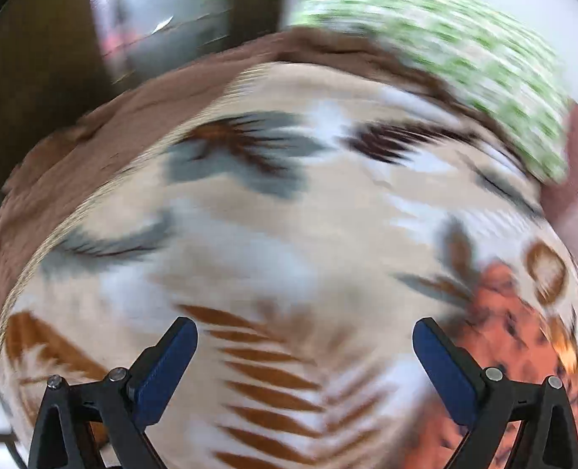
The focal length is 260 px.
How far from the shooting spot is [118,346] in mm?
123

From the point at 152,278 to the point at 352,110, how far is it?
0.255m

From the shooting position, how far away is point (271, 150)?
22.3cm

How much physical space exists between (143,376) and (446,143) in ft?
1.139

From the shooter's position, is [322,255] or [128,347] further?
[322,255]

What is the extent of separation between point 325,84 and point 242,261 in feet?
0.704

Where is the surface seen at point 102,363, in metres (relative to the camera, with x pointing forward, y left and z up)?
(0.115, 0.119, -0.078)

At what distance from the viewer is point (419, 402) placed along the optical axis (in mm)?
131

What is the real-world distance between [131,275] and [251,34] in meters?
0.864

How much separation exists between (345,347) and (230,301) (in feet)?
0.251

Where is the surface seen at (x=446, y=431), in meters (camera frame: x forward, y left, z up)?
(0.109, -0.105, -0.132)

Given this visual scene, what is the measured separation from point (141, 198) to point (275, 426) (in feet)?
0.599

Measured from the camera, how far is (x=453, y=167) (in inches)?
9.73

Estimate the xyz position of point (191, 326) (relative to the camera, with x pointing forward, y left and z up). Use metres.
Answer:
(0.101, 0.042, -0.039)

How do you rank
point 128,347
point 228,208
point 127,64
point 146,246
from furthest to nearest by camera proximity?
point 127,64
point 228,208
point 146,246
point 128,347

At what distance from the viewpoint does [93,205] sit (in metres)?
0.164

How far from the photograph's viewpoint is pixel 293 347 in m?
0.142

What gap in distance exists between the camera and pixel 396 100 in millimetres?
260

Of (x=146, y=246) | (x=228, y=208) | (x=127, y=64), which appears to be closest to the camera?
(x=146, y=246)

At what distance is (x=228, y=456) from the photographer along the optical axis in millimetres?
101

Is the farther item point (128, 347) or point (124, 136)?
point (124, 136)

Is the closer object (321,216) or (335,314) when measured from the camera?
(335,314)

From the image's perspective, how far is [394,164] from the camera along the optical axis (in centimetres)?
23.6
